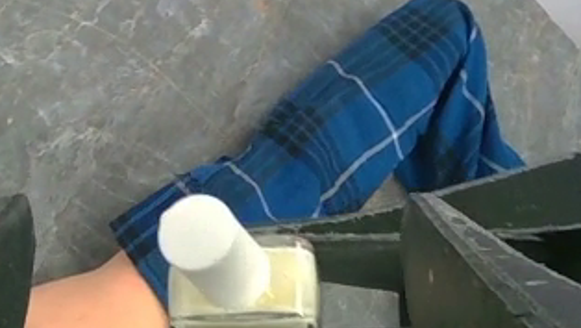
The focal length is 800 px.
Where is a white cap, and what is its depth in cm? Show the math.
Pixel: (208, 247)
Endpoints: (189, 277), (241, 224)
Apparent size = sqrt((241 - 189)**2 + (277 - 224)**2) = 74 px
True size ~ 1.5 cm
Depth = focal length * true size / apparent size = 800 * 1.5 / 74 = 16.2 cm
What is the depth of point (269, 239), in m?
0.194
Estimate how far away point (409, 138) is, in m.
0.543
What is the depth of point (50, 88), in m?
0.484
